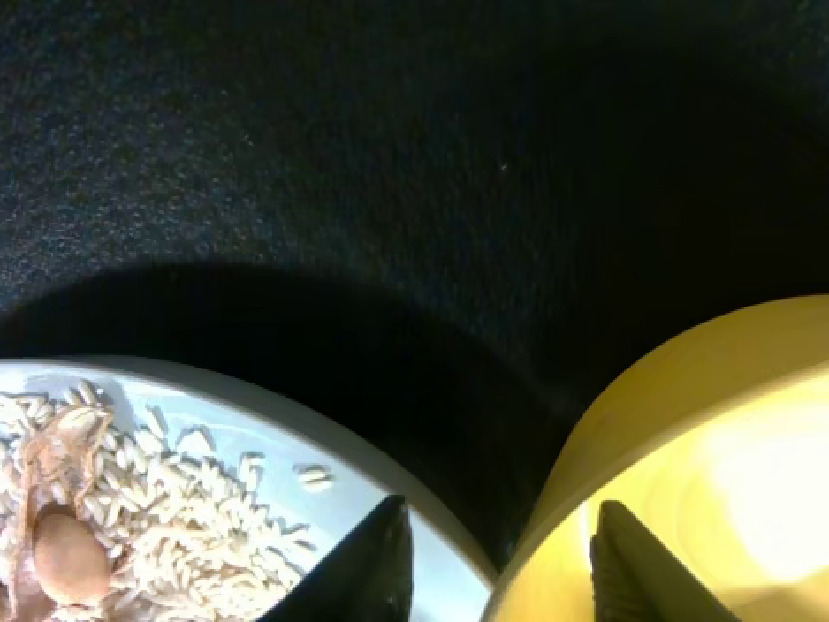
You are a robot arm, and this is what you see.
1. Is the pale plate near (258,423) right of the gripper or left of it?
From what I can see, left.
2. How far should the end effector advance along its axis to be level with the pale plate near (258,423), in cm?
2 centimeters ahead.
